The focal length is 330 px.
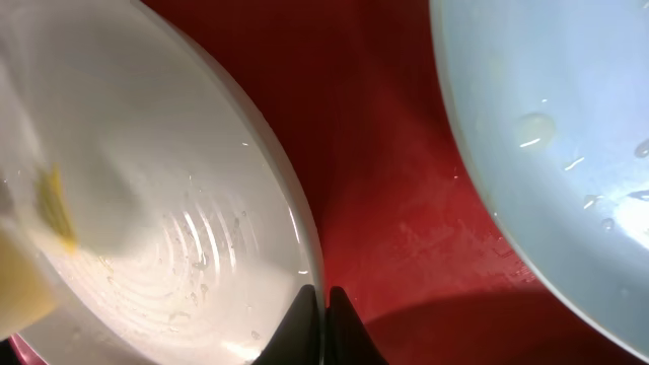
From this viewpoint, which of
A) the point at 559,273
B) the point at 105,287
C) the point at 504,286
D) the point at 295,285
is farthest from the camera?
the point at 105,287

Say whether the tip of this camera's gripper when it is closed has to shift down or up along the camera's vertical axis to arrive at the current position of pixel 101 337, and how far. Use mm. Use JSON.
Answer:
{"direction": "down", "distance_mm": 42}

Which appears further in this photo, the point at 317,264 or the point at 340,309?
the point at 317,264

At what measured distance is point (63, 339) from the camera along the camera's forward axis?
15.6 cm

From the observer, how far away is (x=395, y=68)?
0.269 ft

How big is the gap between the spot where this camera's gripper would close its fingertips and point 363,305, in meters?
0.02

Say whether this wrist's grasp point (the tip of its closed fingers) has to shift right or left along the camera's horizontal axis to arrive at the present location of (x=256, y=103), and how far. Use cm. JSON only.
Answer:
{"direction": "left", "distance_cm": 2.0}

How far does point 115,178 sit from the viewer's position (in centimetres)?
12.7

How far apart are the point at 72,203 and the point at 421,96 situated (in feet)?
0.48

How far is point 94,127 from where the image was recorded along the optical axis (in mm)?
120

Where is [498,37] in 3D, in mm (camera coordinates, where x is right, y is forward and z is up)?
(34, 62, 27)

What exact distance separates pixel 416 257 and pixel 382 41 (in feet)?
0.20

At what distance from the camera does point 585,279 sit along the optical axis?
0.235 ft

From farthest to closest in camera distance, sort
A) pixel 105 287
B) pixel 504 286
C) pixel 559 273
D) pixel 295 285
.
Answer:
1. pixel 105 287
2. pixel 295 285
3. pixel 504 286
4. pixel 559 273

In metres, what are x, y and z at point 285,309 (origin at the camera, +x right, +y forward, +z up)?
(-0.014, 0.123, -0.048)

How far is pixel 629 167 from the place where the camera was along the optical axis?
6.9cm

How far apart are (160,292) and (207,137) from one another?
0.08 metres

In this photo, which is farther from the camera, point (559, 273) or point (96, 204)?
point (96, 204)

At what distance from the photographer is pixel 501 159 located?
70 millimetres

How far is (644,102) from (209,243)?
0.420 feet

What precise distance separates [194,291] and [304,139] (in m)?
0.09

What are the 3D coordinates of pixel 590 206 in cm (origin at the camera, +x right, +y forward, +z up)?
(6.0, 7.3, -0.6)

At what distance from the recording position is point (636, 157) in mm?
68

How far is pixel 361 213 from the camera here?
0.326 feet

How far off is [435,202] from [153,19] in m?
0.10

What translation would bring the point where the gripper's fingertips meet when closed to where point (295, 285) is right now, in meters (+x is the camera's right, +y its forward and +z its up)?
(-0.009, 0.022, -0.002)

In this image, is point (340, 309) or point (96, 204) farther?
point (96, 204)
